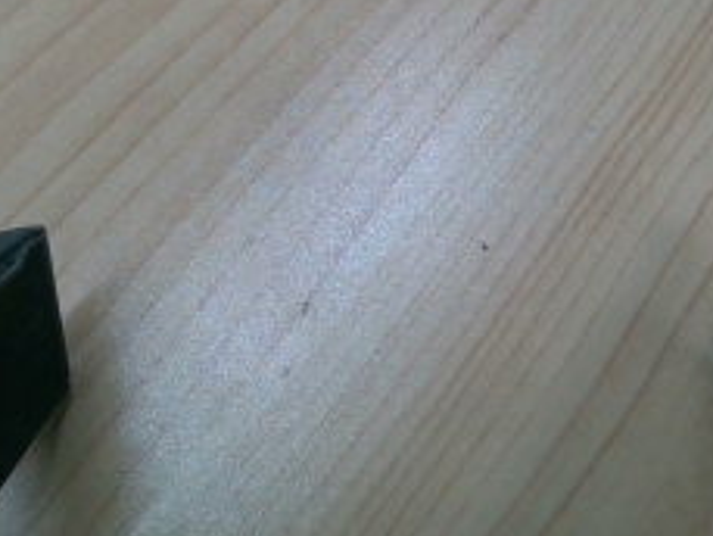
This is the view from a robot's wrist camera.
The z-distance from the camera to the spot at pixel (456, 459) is 0.092 meters.
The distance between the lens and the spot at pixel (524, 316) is 0.100 meters.
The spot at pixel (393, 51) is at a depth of 0.116 meters.
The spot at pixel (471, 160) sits 0.109 meters from the camera.
